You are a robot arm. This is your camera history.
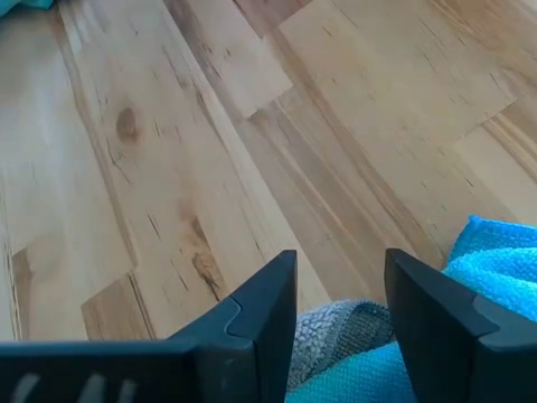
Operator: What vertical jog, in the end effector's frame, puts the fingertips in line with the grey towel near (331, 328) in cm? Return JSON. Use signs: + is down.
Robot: {"down_cm": 3.8}
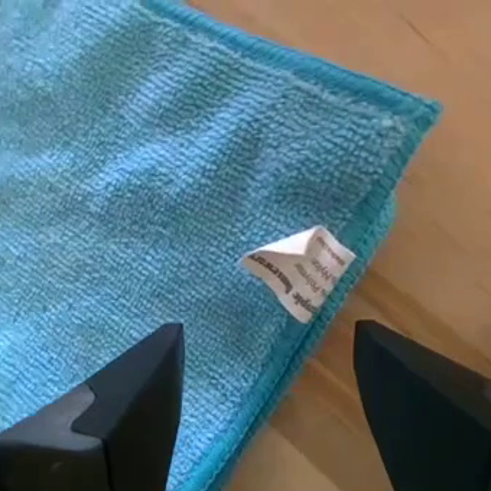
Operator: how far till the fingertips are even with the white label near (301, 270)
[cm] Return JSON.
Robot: {"answer_cm": 1.2}
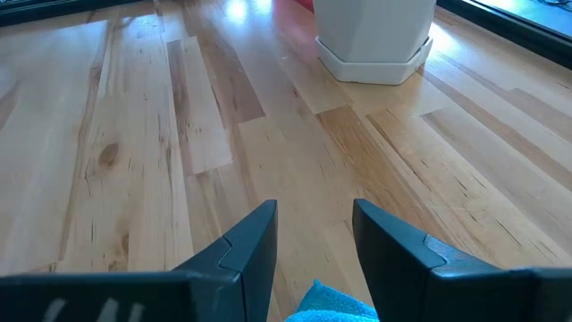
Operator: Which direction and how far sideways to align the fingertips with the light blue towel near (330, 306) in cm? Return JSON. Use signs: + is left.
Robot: {"left_cm": -1.0}
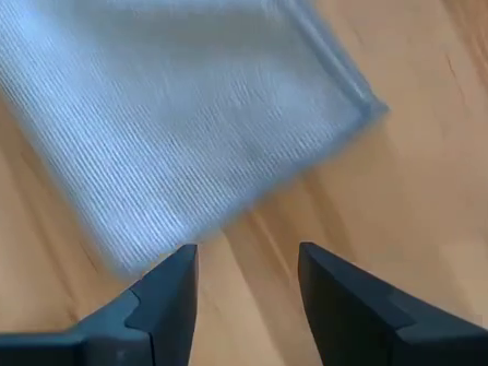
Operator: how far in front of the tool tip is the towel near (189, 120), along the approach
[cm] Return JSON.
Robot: {"answer_cm": 7.9}
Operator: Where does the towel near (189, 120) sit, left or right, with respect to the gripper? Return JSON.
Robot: {"answer": "left"}
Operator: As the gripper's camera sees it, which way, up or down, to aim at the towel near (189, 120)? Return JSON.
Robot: {"answer": "up"}
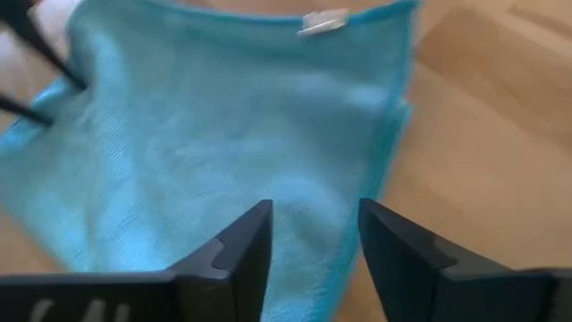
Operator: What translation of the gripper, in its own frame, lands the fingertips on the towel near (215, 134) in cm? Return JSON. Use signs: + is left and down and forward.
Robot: {"left_cm": 5.6, "down_cm": -1.0, "forward_cm": 7.3}
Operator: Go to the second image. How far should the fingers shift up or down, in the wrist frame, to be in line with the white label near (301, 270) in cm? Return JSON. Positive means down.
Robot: {"down_cm": -1.3}
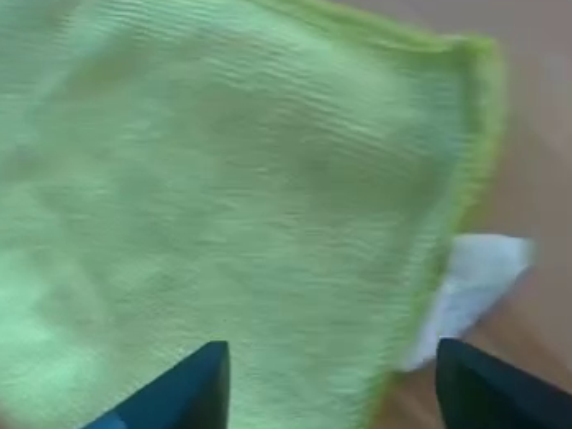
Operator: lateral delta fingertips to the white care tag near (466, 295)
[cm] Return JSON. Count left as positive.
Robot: {"left_cm": -3.2}
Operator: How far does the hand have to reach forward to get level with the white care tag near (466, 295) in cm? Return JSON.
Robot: {"answer_cm": 2.3}
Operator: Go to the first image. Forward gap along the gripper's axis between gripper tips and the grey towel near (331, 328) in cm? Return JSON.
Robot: {"answer_cm": 1.7}
